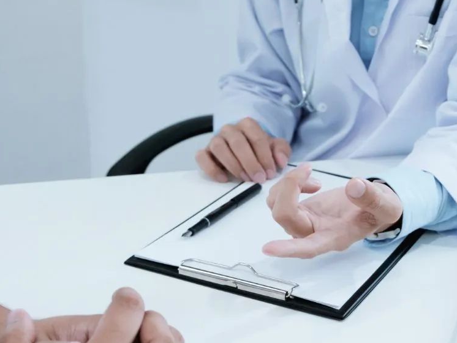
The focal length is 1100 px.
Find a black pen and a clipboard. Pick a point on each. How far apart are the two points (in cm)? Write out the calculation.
Black pen: at (223, 210), depth ≈ 120.9 cm
Clipboard: at (265, 269), depth ≈ 110.8 cm
Difference across the image ≈ 8.6 cm
Depth difference = 120.9 - 110.8 = 10.1 cm
Total distance = sqrt(difference across the image^2 + depth difference^2) = sqrt(8.6^2 + 10.1^2) = 13.3 cm
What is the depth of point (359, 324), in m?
1.034
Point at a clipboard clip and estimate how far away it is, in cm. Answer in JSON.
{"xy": [236, 280], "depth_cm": 107.3}
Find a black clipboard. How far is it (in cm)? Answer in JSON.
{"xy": [274, 286], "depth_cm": 105.9}
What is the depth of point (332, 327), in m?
1.028
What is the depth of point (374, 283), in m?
1.096
